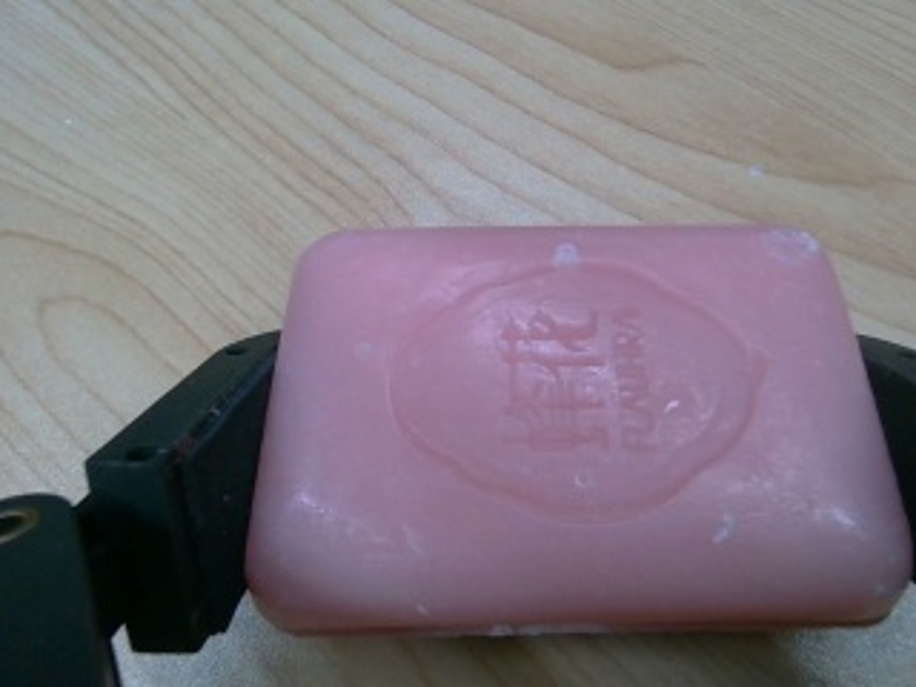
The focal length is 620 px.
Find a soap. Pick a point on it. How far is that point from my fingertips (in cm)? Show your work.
Where the fingertips would meet: at (557, 379), depth ≈ 11.2 cm
Soap: at (576, 430), depth ≈ 6.8 cm
Ahead = object depth − fingertip depth = 6.8 − 11.2 = -4.4 cm
Right of the fingertips ≈ -0.1 cm
Down from the fingertips ≈ 0.3 cm
Total distance = √(ahead² + right² + down²) = √((-4.4)² + (-0.1)² + 0.3²) = 4.4 cm
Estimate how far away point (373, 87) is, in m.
0.14
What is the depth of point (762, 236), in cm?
8.2
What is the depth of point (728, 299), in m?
0.08
